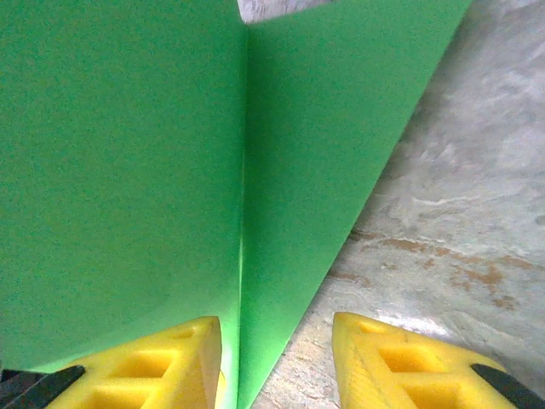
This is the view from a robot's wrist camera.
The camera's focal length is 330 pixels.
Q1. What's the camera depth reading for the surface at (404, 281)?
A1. 10.1 cm

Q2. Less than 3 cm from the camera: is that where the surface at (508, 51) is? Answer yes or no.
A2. No

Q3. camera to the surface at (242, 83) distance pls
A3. 12.0 cm

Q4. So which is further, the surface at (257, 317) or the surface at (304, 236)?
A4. The surface at (257, 317)

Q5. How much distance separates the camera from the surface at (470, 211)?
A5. 8.5 cm

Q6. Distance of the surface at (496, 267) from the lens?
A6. 8.3 cm

